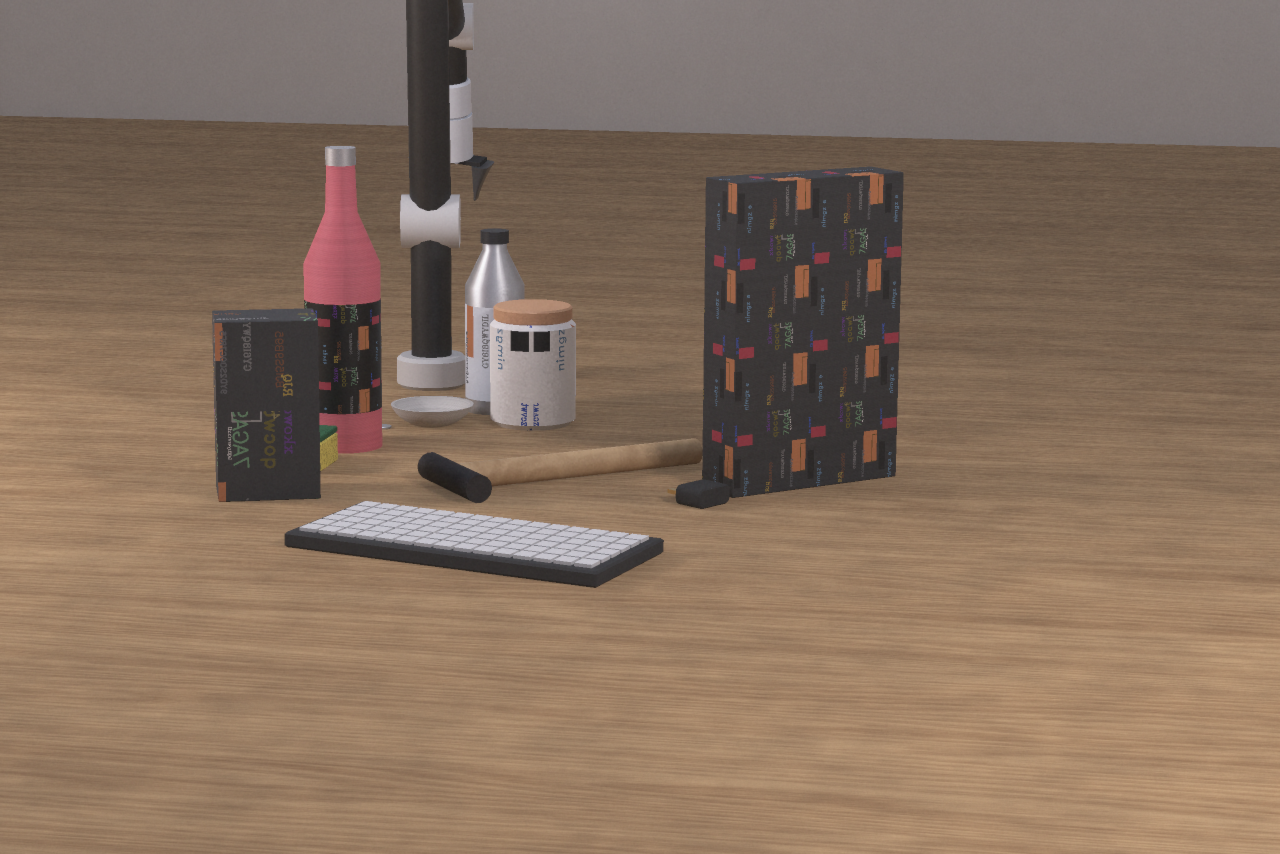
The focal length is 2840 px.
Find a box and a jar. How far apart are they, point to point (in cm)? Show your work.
Box: at (801, 328), depth: about 265.1 cm
Jar: at (532, 365), depth: about 291.7 cm
Gap across the image: about 26.3 cm
Depth gap = 291.7 - 265.1 = 26.6 cm
Distance = sqrt(gap across the image^2 + depth gap^2) = sqrt(26.3^2 + 26.6^2) = 37.4 cm
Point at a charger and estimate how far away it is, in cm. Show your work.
Location: (701, 494)
Edges: (676, 500), (728, 488)
Size in pixels = sqrt((728 - 676)^2 + (500 - 488)^2) = 53 px
Physical size: about 4.9 cm
Distance = focal length * physical size / size in pixels = 2840 * 4.9 / 53 = 262.6 cm
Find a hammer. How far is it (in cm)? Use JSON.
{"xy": [553, 466], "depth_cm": 269.8}
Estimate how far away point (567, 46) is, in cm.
587.9
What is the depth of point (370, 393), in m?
2.823
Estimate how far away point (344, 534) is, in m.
2.433
